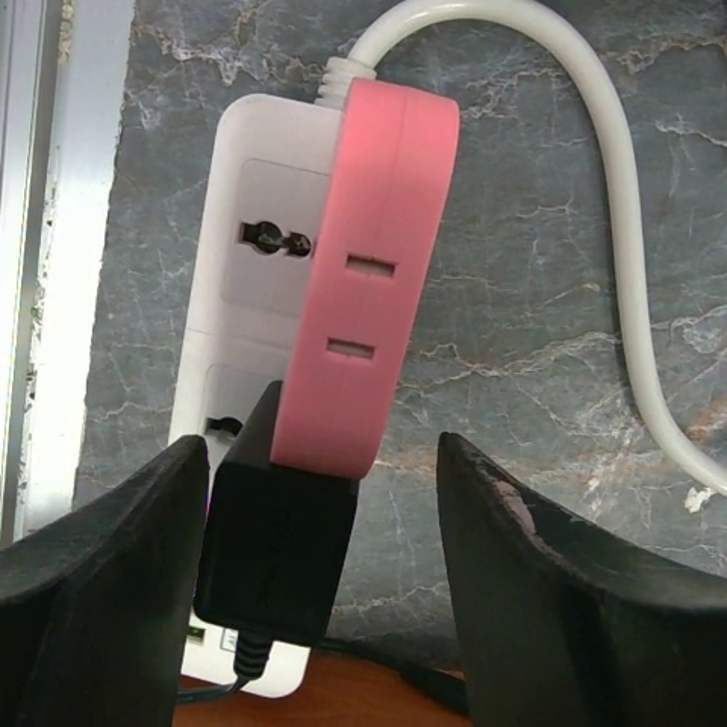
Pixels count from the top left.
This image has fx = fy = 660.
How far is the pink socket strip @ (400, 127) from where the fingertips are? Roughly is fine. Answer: Estimated at 79 mm.
